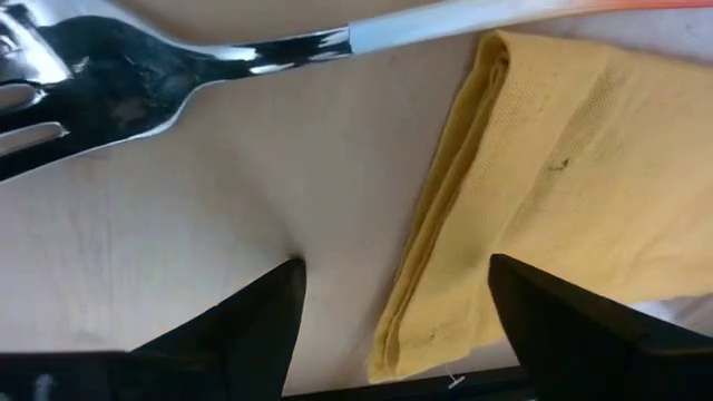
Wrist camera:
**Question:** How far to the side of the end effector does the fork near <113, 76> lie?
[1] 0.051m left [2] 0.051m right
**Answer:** [1] 0.051m left

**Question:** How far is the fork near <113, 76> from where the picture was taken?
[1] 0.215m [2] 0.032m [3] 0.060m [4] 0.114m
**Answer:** [3] 0.060m

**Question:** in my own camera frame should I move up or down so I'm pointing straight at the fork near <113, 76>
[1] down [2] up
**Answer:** [2] up

